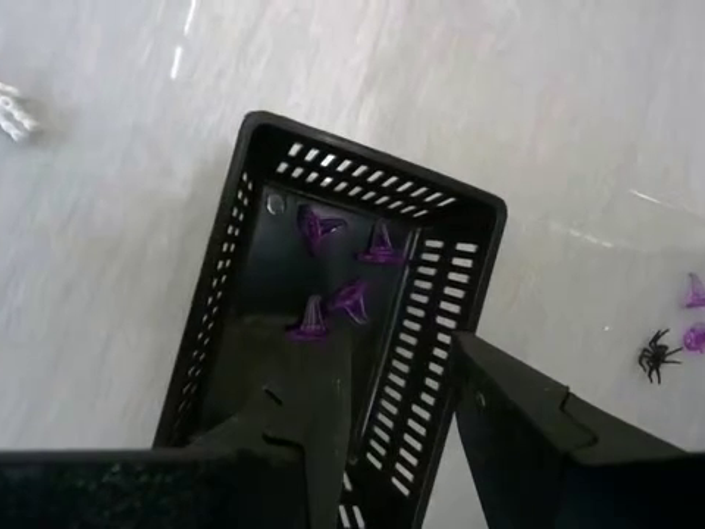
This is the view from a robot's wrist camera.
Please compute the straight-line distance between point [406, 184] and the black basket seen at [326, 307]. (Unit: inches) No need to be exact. Just about 3 inches.
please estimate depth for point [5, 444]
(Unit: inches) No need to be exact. That's 8 inches.
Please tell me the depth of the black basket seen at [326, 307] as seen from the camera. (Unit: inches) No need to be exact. Depth: 9 inches.
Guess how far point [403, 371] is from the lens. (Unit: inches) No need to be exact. Roughly 9 inches.
